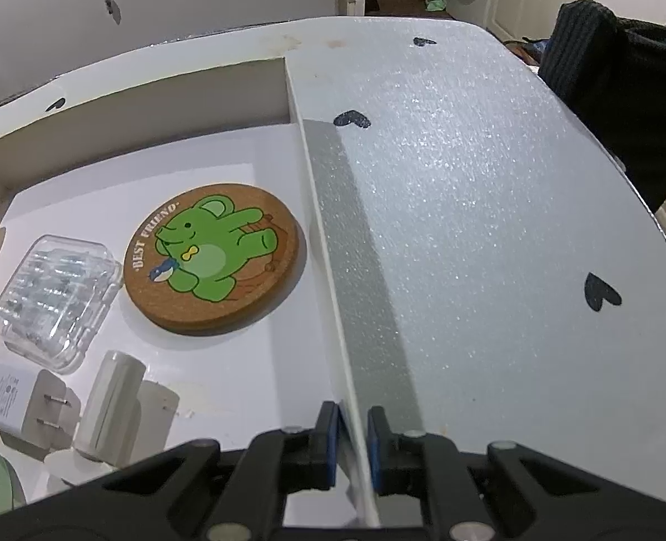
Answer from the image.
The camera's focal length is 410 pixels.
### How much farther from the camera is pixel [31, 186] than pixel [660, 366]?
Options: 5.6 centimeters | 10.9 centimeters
10.9 centimeters

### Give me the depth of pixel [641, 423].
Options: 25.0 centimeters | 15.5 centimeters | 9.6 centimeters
15.5 centimeters

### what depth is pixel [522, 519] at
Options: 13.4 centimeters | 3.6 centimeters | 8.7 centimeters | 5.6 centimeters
5.6 centimeters

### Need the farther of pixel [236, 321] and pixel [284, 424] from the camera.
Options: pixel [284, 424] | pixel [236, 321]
pixel [236, 321]

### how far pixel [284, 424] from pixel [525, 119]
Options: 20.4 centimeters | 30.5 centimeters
30.5 centimeters

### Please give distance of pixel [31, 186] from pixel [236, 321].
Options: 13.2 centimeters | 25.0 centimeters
25.0 centimeters

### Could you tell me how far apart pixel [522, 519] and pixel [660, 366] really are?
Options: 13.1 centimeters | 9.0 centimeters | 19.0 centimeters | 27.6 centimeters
19.0 centimeters

